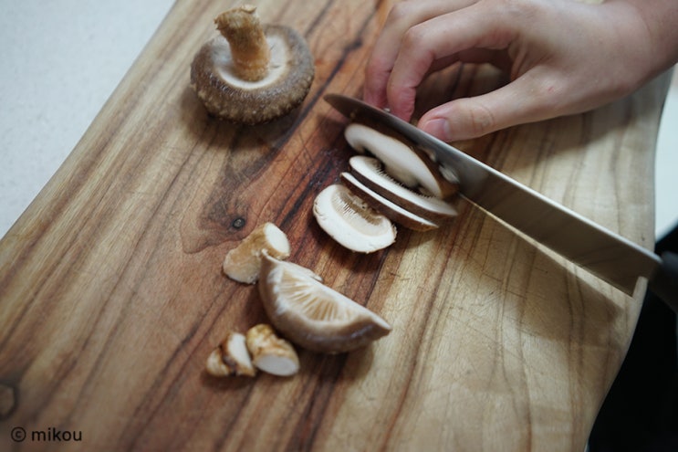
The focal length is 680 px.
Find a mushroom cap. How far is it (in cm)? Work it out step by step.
Position in the image: (254, 92)
Edge pixels: (194, 89), (314, 68)
Size in pixels = √((314 − 194)² + (89 − 68)²) = 122 px
True size ≈ 5.4 cm
Depth = focal length × true size ÷ size in pixels = 680 × 5.4 ÷ 122 = 30.1 cm
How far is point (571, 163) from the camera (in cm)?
31.9
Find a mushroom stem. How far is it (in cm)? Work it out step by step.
Position in the image: (245, 42)
Edge pixels: (234, 8), (258, 79)
Size in pixels = √((258 − 234)² + (79 − 8)²) = 75 px
True size ≈ 3.3 cm
Depth = focal length × true size ÷ size in pixels = 680 × 3.3 ÷ 75 = 29.9 cm
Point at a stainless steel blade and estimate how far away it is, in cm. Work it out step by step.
Position in the image: (525, 206)
Edge pixels: (330, 94), (648, 278)
Size in pixels = √((648 − 330)² + (278 − 94)²) = 367 px
True size ≈ 15.2 cm
Depth = focal length × true size ÷ size in pixels = 680 × 15.2 ÷ 367 = 28.2 cm
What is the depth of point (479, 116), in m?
0.286
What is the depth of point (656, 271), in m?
0.259
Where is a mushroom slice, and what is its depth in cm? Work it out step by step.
Position in the image: (315, 310)
Edge pixels: (259, 280), (371, 341)
Size in pixels = √((371 − 259)² + (341 − 280)²) = 128 px
True size ≈ 4.8 cm
Depth = focal length × true size ÷ size in pixels = 680 × 4.8 ÷ 128 = 25.5 cm
